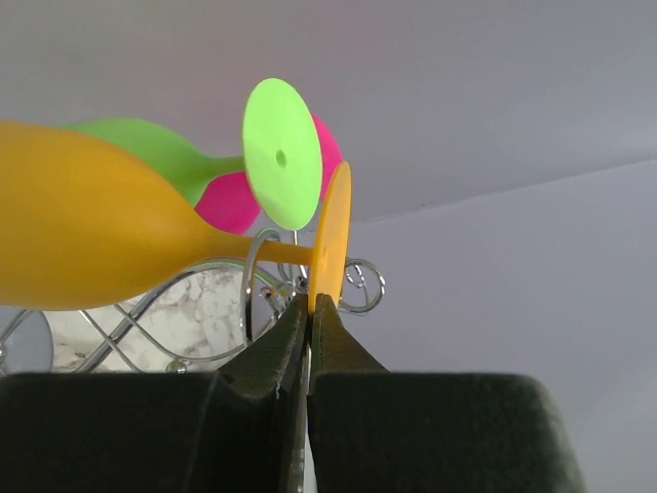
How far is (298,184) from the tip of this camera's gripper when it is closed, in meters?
0.078

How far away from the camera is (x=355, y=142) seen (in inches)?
20.16

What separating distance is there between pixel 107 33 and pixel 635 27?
1.474 ft

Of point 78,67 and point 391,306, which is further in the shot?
point 391,306

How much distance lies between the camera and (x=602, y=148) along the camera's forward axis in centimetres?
65.2

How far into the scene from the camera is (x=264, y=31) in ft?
1.029

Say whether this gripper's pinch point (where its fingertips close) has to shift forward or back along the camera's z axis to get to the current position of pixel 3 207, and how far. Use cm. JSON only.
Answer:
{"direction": "back", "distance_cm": 3.8}

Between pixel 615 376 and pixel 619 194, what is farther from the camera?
pixel 619 194

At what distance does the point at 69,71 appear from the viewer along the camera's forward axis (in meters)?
0.329

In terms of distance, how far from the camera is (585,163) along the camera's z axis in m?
0.716

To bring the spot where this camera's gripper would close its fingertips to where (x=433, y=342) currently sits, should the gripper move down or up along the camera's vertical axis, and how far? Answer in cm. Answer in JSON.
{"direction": "down", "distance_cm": 16.2}

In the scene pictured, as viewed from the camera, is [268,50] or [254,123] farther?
[268,50]

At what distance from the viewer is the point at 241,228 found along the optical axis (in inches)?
13.11

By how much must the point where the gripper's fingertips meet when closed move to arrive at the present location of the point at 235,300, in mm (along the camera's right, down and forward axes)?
(-191, 81, 675)

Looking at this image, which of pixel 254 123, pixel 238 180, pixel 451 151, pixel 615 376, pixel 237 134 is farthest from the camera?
pixel 615 376

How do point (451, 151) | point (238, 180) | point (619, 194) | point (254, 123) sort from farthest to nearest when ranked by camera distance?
point (619, 194) > point (451, 151) > point (238, 180) > point (254, 123)

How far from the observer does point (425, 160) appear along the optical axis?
603mm

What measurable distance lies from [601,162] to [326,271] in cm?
77.2

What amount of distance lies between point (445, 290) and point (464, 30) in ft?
1.820

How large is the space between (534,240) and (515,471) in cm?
84.3

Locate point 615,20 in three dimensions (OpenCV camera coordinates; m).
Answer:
(0.247, -0.202, 0.347)

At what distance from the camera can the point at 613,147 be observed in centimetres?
65.4

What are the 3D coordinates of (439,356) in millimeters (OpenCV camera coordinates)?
(213, 208, 791)

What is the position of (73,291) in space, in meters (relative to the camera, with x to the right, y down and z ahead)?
(-0.083, 0.013, 0.128)

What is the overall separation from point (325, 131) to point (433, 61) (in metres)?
0.143

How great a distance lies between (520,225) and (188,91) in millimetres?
665

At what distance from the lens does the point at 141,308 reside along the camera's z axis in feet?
0.991
